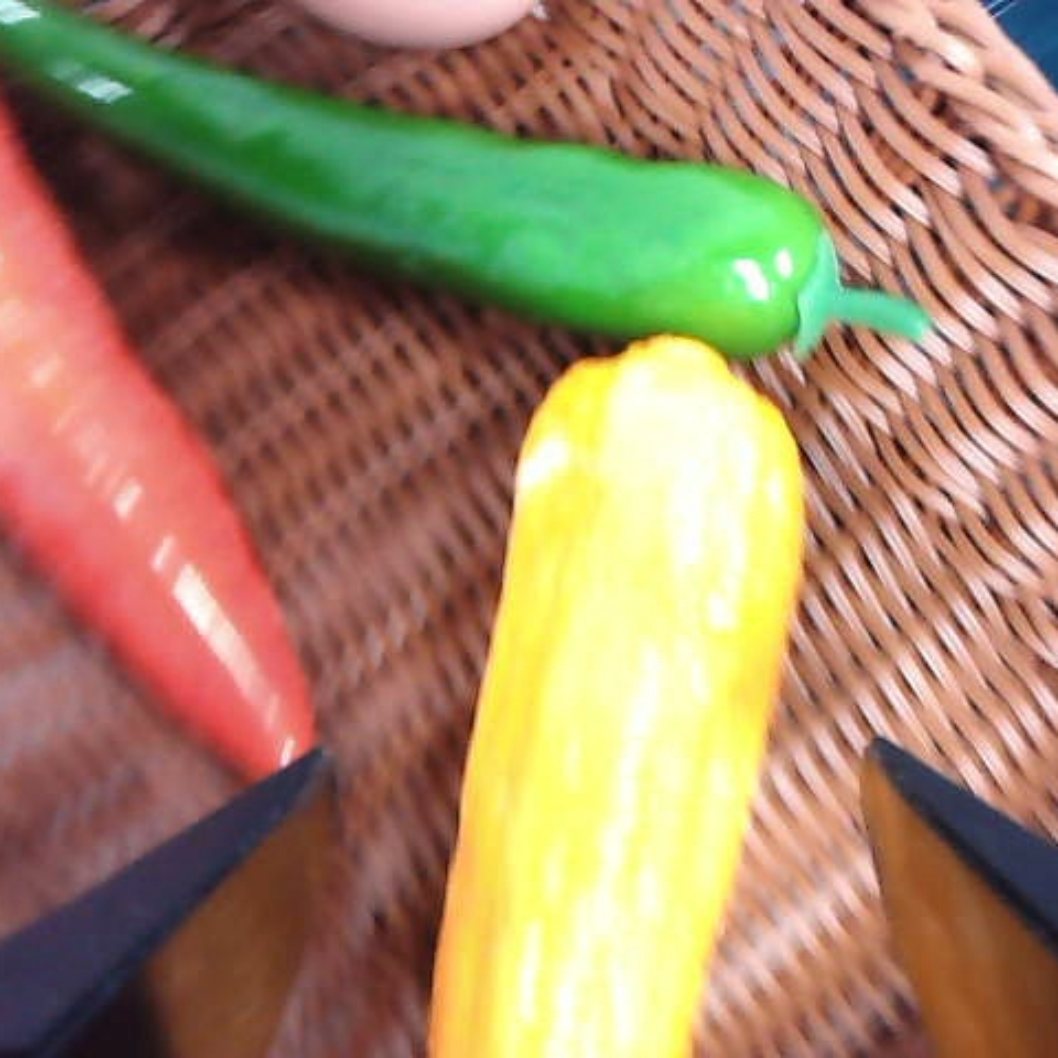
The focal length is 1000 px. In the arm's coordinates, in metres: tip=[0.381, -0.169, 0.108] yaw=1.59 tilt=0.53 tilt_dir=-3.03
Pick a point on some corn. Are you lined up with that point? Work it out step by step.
Corn: pixel (631, 706)
Where the gripper would land: (618, 761)
Error right in the image ~ 0.002 m
Error up in the image ~ 0.008 m
Image right, in the arm's axes = (cos(yaw), sin(yaw)) = (cos(1.59), sin(1.59)) = (-0.019, 1.000)
Image up, in the arm's axes = (-sin(yaw), cos(yaw)) = (-1.000, -0.019)
Move = error right * image right + error up * image up = 0.002 * (-0.019, 1.000) + 0.008 * (-1.000, -0.019) = (-0.008, 0.002) m
New position = tip + move = (0.381, -0.169) + (-0.008, 0.002) = (0.373, -0.167) m
Distance to move = sqrt((-0.008)**2 + 0.002**2) = 0.008 m
Lined up (within 0.02 m)? 0.008 < 0.02, so yes
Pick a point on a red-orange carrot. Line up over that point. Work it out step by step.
Red-orange carrot: pixel (80, 444)
Where the gripper would land: (618, 761)
Error right in the image ~ -0.088 m
Error up in the image ~ 0.051 m
Image right, in the arm's axes = (cos(yaw), sin(yaw)) = (cos(1.59), sin(1.59)) = (-0.019, 1.000)
Image up, in the arm's axes = (-sin(yaw), cos(yaw)) = (-1.000, -0.019)
Move = error right * image right + error up * image up = -0.088 * (-0.019, 1.000) + 0.051 * (-1.000, -0.019) = (-0.049, -0.089) m
New position = tip + move = (0.381, -0.169) + (-0.049, -0.089) = (0.332, -0.258) m
Distance to move = sqrt((-0.049)**2 + (-0.089)**2) = 0.102 m
Lined up before the move (within 0.02 m)? 0.102 >= 0.02, so no
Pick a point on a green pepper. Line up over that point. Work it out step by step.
Green pepper: pixel (499, 208)
Where the gripper would land: (618, 761)
Error right in the image ~ -0.020 m
Error up in the image ~ 0.093 m
Image right, in the arm's axes = (cos(yaw), sin(yaw)) = (cos(1.59), sin(1.59)) = (-0.019, 1.000)
Image up, in the arm's axes = (-sin(yaw), cos(yaw)) = (-1.000, -0.019)
Move = error right * image right + error up * image up = -0.020 * (-0.019, 1.000) + 0.093 * (-1.000, -0.019) = (-0.093, -0.022) m
New position = tip + move = (0.381, -0.169) + (-0.093, -0.022) = (0.288, -0.191) m
Distance to move = sqrt((-0.093)**2 + (-0.022)**2) = 0.096 m
Lined up before the move (within 0.02 m)? 0.096 >= 0.02, so no
